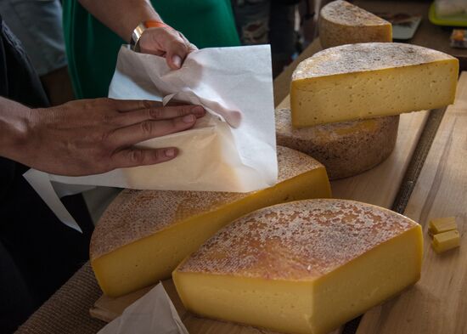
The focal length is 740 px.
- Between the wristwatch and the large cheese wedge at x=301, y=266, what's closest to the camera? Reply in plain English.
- Between the wristwatch and the large cheese wedge at x=301, y=266, the one closer to the camera is the large cheese wedge.
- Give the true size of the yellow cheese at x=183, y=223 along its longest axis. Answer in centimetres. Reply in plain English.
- From one end to the other, the yellow cheese at x=183, y=223 is roughly 32.1 centimetres.
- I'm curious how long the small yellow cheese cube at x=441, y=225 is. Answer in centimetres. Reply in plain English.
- Measured end to end, the small yellow cheese cube at x=441, y=225 is approximately 3.6 centimetres.
